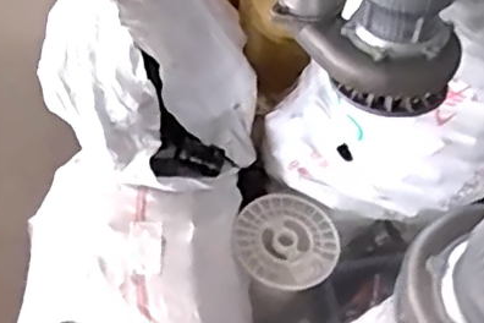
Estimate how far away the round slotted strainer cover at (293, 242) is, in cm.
136.2
